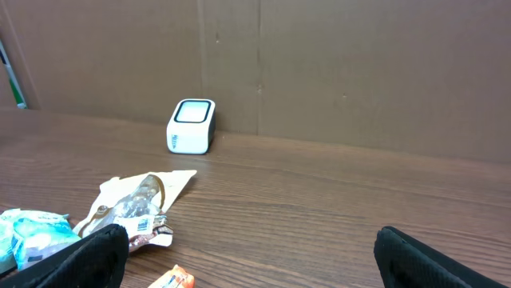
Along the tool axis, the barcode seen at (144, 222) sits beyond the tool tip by 17.3 centimetres.
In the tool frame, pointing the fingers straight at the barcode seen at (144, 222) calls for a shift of 13.3 centimetres to the left and 14.8 centimetres down.
